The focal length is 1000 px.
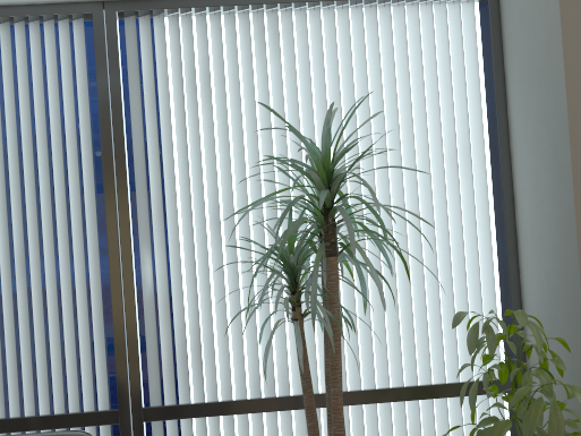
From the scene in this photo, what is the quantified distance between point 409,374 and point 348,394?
1.30 feet

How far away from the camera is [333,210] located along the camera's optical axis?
15.4 ft

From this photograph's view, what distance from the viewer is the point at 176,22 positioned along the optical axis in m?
5.67

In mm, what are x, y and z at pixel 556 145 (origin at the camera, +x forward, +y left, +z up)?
(5070, -1330, 360)

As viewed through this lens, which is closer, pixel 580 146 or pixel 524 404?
pixel 524 404

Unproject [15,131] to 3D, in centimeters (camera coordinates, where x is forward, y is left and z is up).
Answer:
(553, 153, 48)

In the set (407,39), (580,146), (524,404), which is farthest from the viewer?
(407,39)

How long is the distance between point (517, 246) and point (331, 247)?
4.72 feet

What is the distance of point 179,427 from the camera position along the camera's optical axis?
5595 mm

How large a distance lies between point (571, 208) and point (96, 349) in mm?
2645

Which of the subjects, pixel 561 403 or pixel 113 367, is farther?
pixel 113 367

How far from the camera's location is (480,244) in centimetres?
583

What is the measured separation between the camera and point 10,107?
18.2 feet

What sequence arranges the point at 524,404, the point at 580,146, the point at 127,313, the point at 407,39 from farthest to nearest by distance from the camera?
the point at 407,39 → the point at 127,313 → the point at 580,146 → the point at 524,404

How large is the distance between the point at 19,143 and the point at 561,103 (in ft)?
9.58

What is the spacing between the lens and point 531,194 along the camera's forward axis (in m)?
5.45

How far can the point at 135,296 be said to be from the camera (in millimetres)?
5482

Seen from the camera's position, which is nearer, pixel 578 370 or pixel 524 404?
pixel 524 404

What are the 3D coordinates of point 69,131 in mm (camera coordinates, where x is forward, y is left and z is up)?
(5586, 1240, 482)

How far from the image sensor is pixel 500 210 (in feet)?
19.0

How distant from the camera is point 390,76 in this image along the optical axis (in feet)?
19.1

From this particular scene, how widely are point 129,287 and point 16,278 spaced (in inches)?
25.6

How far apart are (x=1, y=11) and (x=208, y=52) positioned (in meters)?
1.16
